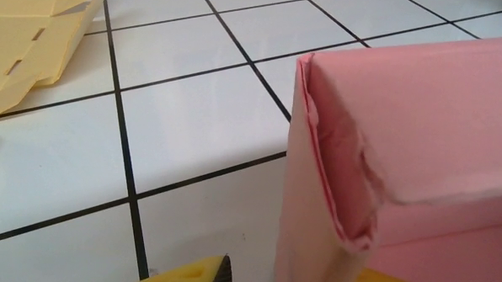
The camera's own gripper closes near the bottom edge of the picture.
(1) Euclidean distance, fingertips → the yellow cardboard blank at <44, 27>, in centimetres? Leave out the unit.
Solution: 31
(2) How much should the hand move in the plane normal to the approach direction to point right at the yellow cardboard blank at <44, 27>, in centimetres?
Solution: left 20, then up 4
